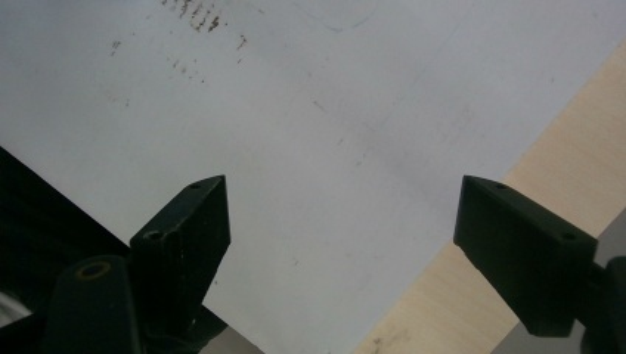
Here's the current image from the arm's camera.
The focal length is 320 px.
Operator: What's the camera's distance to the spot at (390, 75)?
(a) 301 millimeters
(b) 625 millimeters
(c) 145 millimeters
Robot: (a)
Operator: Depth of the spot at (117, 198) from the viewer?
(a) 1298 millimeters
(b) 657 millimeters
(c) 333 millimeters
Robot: (c)
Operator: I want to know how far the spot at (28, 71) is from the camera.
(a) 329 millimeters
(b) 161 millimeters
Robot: (a)
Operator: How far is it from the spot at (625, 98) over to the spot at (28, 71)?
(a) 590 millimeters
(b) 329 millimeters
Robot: (a)
